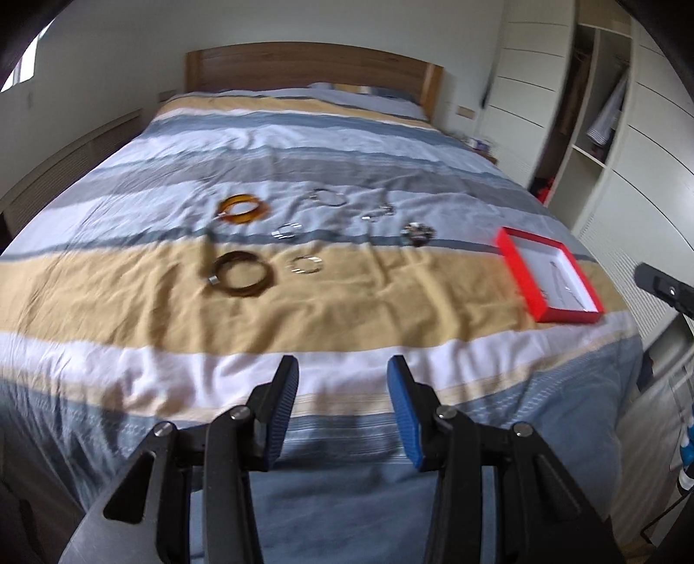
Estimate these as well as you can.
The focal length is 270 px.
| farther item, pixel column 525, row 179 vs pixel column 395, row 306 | Pixel column 525, row 179 |
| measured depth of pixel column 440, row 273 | 365 mm |
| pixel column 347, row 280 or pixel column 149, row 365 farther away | Pixel column 347, row 280 |
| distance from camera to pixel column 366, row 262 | 358 mm |
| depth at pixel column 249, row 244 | 355 mm |
